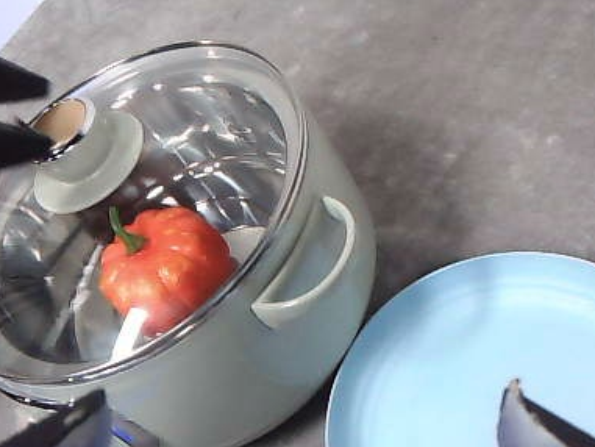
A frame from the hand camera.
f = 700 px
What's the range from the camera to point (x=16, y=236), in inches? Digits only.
17.9
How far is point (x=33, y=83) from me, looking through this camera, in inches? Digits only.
16.3
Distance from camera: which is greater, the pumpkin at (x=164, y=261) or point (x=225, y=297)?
pumpkin at (x=164, y=261)
